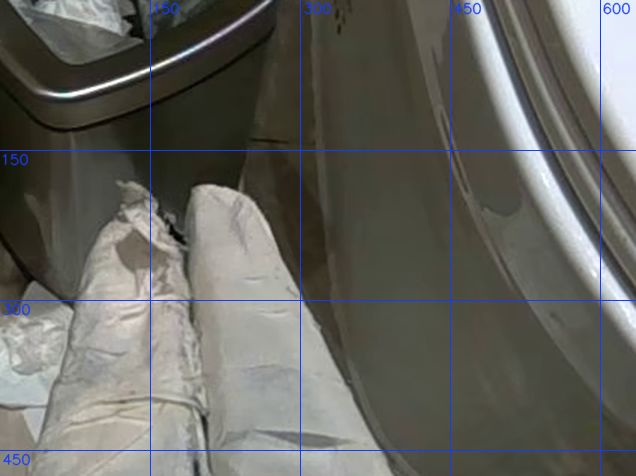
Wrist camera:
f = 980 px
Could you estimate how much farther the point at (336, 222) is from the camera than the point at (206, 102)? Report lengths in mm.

approximately 233 mm

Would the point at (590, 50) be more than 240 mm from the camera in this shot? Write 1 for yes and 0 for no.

1

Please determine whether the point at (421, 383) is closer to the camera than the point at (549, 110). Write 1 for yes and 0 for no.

0

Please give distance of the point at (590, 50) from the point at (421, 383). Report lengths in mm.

approximately 357 mm

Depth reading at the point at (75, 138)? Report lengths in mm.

approximately 546 mm

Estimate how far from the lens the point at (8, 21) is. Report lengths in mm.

approximately 539 mm

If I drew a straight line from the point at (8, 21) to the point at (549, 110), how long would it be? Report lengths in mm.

approximately 307 mm

